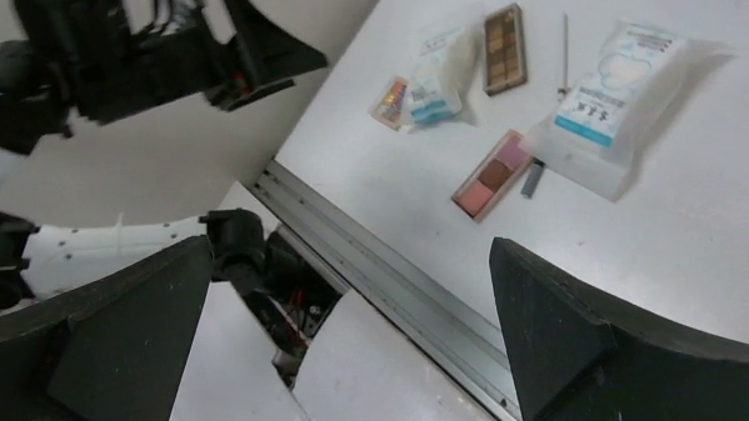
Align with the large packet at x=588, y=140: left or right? Right, I think.
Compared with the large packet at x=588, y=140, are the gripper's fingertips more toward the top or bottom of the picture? The gripper's fingertips are closer to the bottom edge than the large packet at x=588, y=140.
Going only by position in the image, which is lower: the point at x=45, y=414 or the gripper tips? In the image, the point at x=45, y=414 appears lower than the gripper tips.
